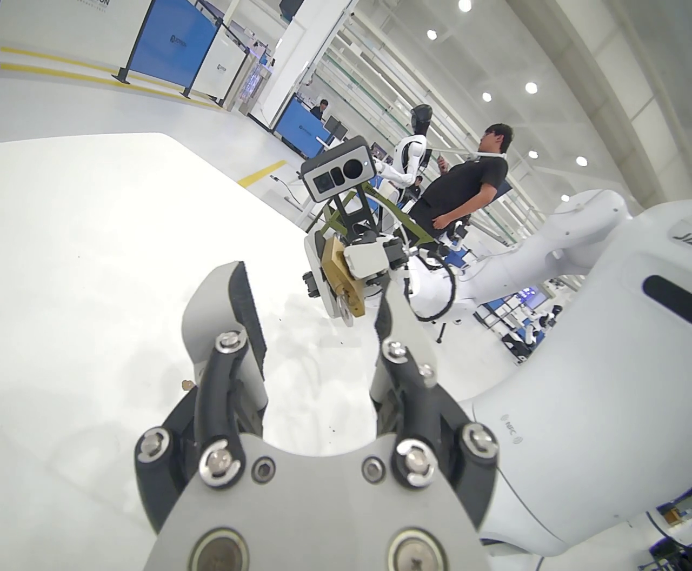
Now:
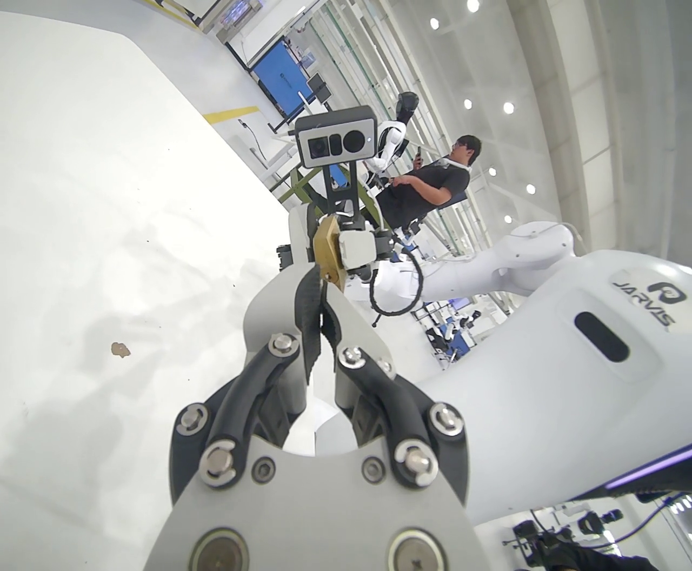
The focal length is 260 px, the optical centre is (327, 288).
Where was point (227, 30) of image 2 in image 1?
[247, 102]
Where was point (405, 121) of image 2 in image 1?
[424, 132]
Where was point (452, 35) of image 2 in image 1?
[452, 39]
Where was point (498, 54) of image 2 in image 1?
[503, 41]
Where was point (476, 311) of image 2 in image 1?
[556, 305]
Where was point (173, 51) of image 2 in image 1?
[207, 133]
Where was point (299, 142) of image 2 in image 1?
[306, 183]
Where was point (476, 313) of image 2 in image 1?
[556, 309]
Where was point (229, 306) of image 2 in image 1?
[278, 338]
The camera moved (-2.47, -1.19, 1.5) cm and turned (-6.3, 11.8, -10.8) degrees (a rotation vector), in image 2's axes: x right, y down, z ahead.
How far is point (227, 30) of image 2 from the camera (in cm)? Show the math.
In image 1: (247, 102)
Lens distortion: too large to triangulate
Estimated depth ≈ 422.3 cm
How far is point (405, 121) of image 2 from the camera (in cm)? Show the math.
In image 1: (424, 132)
Lens distortion: small
Corrected for the turn = (424, 132) rotated by (6.3, -11.8, 10.8) degrees = (401, 119)
Parallax in x = 401 − 405 = -4 px, too small to triangulate
Estimated depth ≈ 237.8 cm
